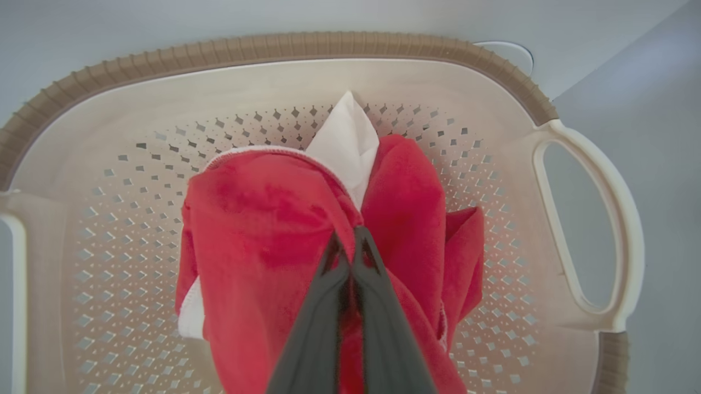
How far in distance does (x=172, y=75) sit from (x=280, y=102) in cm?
6.9

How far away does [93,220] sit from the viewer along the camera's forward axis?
19.9 centimetres

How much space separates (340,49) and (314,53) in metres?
0.017

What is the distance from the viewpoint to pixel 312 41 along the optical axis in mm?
166

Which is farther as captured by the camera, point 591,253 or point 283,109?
point 591,253

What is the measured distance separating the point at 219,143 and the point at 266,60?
0.240 feet

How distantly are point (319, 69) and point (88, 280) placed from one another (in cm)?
23.5

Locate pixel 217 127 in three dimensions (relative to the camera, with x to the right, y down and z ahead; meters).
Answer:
(-0.102, -0.063, 0.197)

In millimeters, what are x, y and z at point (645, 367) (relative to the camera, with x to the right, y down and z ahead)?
(386, 206, 328)

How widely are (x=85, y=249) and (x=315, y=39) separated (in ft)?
0.758

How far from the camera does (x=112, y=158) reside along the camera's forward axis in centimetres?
19.3

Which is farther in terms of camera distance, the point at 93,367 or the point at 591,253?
the point at 591,253

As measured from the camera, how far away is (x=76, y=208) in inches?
7.43

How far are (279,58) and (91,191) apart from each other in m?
0.175

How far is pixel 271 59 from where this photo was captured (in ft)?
0.557

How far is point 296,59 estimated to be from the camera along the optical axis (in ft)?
0.567

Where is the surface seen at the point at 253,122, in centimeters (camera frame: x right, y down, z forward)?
(-7.6, -6.7, 20.0)

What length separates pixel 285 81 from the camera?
184mm

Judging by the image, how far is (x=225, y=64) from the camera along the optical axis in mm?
167

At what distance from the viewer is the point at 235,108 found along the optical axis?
0.628ft
